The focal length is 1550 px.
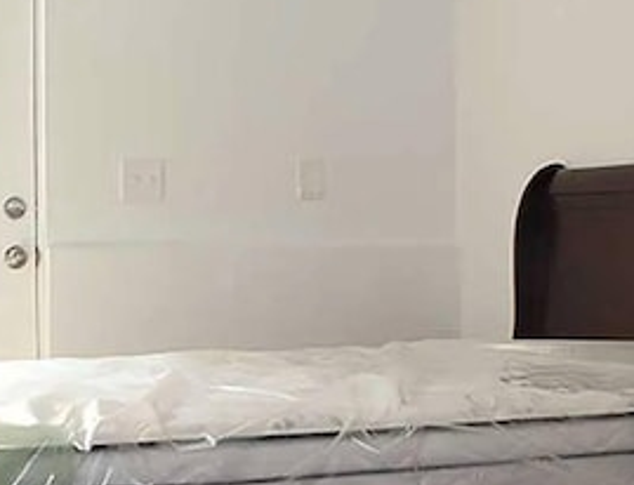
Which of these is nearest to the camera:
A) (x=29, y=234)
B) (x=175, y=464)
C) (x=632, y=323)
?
(x=175, y=464)

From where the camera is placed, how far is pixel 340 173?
4616 millimetres

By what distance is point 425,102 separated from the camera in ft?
15.4

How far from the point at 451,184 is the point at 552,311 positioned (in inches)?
35.3

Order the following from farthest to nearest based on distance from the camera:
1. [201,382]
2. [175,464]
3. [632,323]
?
[632,323], [201,382], [175,464]

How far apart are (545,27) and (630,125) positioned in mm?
510

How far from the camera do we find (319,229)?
4593 millimetres

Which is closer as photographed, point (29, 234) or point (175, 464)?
point (175, 464)

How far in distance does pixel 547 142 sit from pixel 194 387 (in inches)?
72.1

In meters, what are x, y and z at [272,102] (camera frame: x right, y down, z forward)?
(-0.13, -0.41, 4.54)

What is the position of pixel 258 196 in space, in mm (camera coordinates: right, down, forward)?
(-171, -133, 4525)

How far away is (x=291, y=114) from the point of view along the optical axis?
15.0 feet

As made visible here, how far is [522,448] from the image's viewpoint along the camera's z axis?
2.46 m

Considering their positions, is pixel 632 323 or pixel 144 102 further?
pixel 144 102

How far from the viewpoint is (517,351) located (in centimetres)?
326

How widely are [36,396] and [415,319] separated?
7.22ft

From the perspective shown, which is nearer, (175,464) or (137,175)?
(175,464)

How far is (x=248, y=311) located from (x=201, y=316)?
0.47 feet

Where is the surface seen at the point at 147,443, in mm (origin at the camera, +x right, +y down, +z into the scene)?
(-244, 290, 2214)

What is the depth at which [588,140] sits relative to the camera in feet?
13.1

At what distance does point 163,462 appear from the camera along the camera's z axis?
7.25 feet

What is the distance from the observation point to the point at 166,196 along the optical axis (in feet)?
14.5

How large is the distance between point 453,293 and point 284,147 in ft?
2.23
